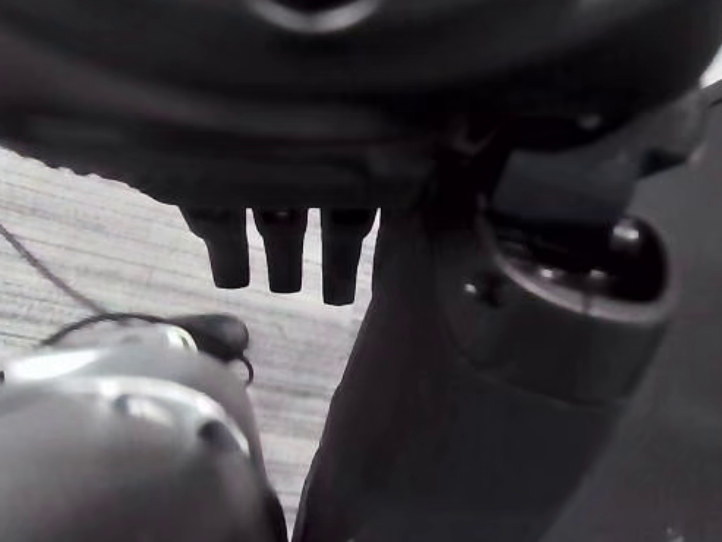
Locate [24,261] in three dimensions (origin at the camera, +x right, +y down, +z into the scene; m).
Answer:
(-0.445, -0.012, 0.558)

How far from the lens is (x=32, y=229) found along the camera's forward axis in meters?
0.566

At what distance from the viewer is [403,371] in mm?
64

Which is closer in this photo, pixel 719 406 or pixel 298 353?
pixel 719 406

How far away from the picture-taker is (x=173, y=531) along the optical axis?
0.271ft

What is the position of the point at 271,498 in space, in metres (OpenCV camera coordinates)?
(-0.024, 0.062, 0.115)

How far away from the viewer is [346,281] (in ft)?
0.507

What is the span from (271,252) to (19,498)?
0.092m

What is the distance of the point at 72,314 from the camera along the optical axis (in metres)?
0.568

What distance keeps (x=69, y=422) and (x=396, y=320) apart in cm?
7.4

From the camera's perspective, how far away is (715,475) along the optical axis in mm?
269

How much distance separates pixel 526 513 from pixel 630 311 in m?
0.035

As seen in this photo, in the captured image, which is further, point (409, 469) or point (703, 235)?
point (703, 235)

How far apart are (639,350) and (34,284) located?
68.7cm

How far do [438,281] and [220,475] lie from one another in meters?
0.077

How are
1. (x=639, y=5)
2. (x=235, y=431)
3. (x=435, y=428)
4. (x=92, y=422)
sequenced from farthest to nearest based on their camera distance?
(x=235, y=431)
(x=92, y=422)
(x=435, y=428)
(x=639, y=5)

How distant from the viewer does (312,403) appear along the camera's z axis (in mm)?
654

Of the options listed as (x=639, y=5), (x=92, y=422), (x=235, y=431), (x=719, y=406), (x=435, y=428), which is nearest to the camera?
(x=639, y=5)

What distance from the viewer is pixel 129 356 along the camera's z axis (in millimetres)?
160

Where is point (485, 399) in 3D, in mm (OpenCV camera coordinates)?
(16, 17, 58)

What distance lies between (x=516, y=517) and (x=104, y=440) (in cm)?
8.0

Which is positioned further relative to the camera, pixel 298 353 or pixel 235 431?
pixel 298 353

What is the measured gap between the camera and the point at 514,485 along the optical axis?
0.063 meters
